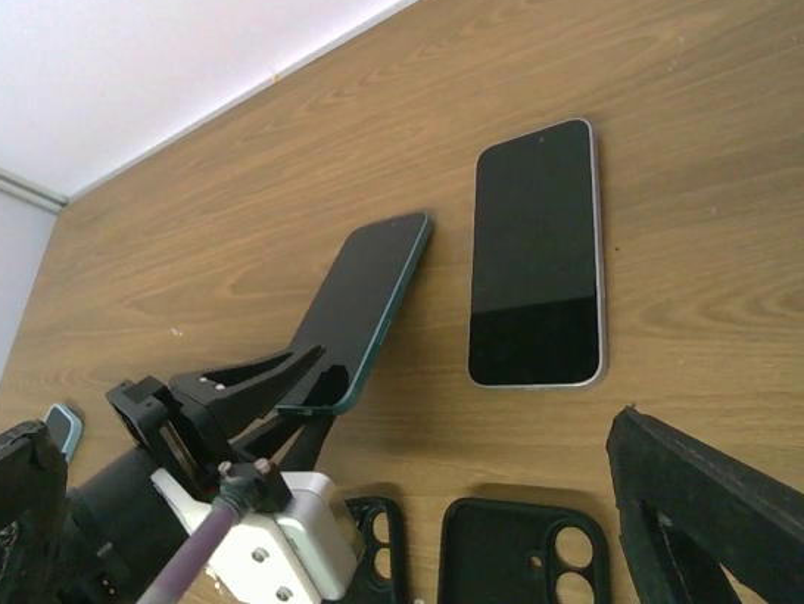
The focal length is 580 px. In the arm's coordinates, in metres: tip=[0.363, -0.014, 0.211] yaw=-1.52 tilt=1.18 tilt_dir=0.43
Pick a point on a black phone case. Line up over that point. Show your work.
Black phone case: pixel (491, 538)
Going straight down, the gripper lands at: (681, 544)
Gap right in the picture ≈ -0.079 m
Gap up in the picture ≈ 0.009 m
Picture right, in the arm's axes = (cos(yaw), sin(yaw)) = (cos(-1.52), sin(-1.52)) = (0.051, -0.999)
Picture up, in the arm's axes = (-sin(yaw), cos(yaw)) = (0.999, 0.051)
Move = gap right × picture right + gap up × picture up = -0.079 × (0.051, -0.999) + 0.009 × (0.999, 0.051) = (0.005, 0.079) m
Goal = tip + move = (0.363, -0.014) + (0.005, 0.079) = (0.368, 0.065) m
Distance to move = √(0.005² + 0.079²) = 0.079 m
Already lined up (within 0.02 m)? 0.079 ≥ 0.02, so no
